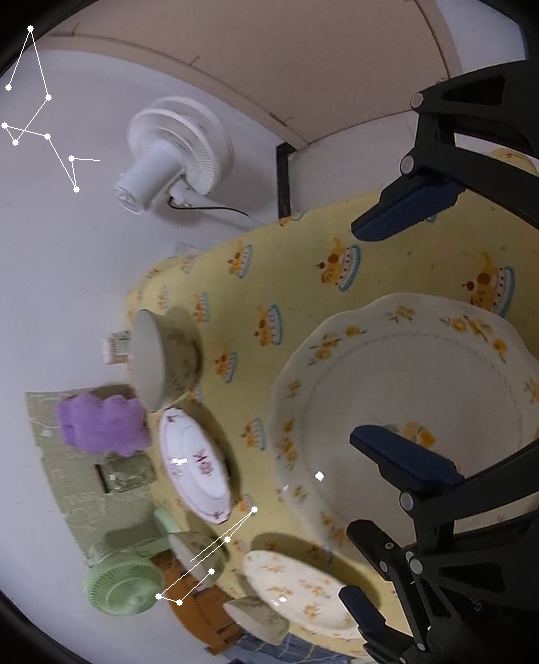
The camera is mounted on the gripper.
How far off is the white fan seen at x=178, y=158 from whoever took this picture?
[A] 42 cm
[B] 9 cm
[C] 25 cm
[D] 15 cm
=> A
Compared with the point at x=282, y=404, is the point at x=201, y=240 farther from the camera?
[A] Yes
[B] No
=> A
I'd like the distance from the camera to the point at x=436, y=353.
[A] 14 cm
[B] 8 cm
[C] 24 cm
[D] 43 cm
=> A
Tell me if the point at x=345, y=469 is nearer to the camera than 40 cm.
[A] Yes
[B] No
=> A
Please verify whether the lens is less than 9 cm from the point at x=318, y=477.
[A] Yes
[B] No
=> B
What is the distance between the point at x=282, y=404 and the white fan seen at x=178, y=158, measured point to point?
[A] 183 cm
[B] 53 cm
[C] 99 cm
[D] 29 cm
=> B
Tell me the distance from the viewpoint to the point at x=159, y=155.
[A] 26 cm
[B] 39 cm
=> B
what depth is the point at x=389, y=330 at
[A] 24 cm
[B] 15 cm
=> B
